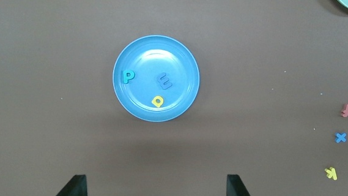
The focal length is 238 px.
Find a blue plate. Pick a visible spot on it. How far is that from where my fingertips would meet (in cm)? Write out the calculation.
Where the fingertips would meet: at (157, 179), depth ~ 16.4 cm
Blue plate: at (153, 55), depth ~ 55.1 cm
Forward = object depth - fingertip depth = 55.1 - 16.4 = 38.7 cm
Right of the fingertips ~ -3.4 cm
Down from the fingertips ~ -14.2 cm
Distance = sqrt(forward**2 + right**2 + down**2) = sqrt(38.7**2 + (-3.4)**2 + (-14.2)**2) = 41.4 cm
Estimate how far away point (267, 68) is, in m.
0.564
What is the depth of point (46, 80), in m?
0.559
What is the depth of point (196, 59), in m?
0.559
